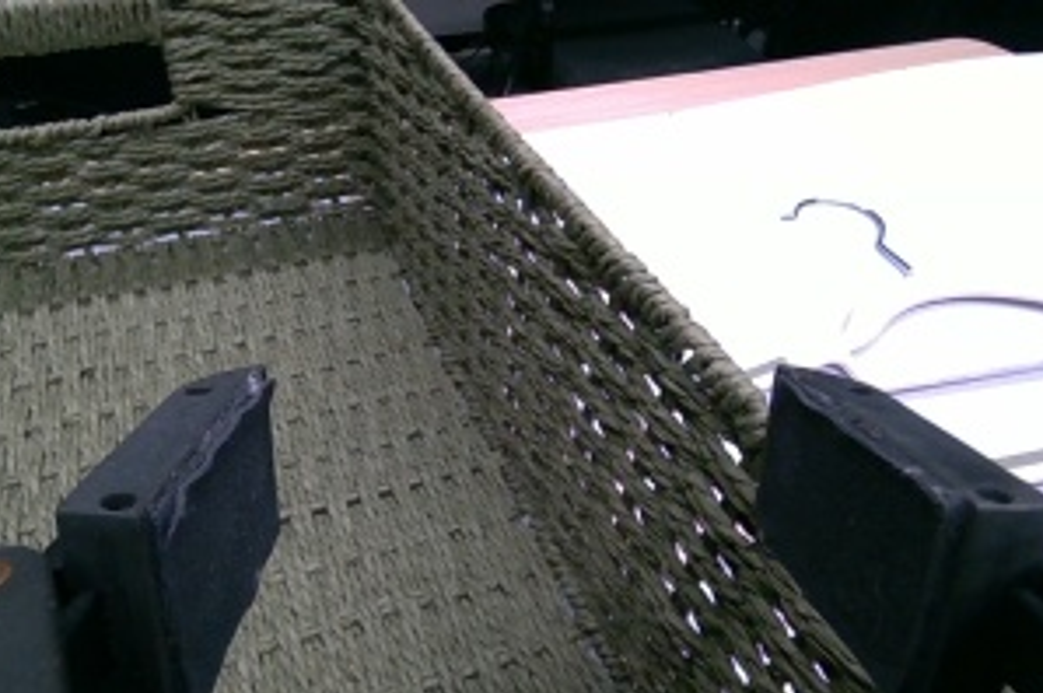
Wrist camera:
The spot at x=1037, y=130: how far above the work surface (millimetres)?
0 millimeters.
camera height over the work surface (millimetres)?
215 millimeters.
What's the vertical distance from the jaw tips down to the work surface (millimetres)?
141 millimeters.
